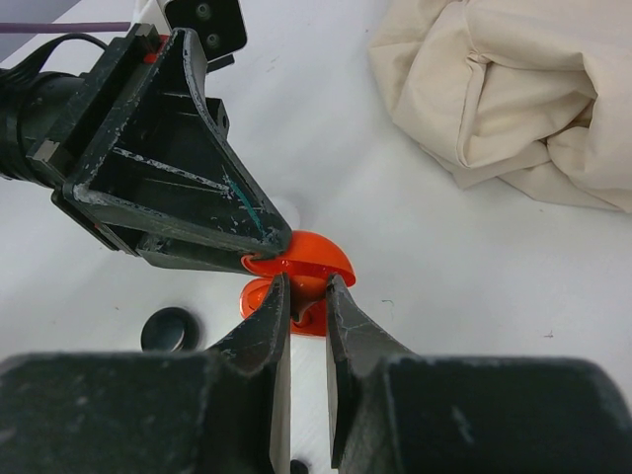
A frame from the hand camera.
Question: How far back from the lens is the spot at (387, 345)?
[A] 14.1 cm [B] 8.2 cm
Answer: [B] 8.2 cm

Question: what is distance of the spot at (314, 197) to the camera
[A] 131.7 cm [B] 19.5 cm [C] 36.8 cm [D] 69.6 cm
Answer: [C] 36.8 cm

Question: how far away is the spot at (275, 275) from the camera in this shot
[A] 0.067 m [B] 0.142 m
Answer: [B] 0.142 m

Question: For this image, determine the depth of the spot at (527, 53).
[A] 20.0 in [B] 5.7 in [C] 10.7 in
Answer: [C] 10.7 in

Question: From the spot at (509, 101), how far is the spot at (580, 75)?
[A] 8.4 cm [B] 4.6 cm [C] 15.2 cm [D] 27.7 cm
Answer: [B] 4.6 cm

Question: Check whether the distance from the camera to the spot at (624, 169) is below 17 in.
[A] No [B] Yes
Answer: [B] Yes

